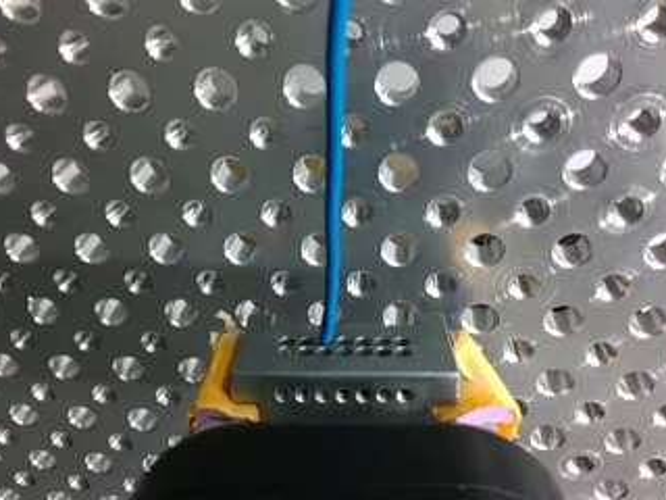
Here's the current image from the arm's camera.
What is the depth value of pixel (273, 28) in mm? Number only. 131
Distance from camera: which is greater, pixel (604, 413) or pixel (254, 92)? pixel (604, 413)
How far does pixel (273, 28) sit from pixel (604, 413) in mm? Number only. 130
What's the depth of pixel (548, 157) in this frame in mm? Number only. 137
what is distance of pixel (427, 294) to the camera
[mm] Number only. 159
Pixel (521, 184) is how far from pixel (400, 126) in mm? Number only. 30
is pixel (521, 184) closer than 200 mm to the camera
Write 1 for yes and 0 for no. 1
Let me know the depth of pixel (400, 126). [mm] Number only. 138
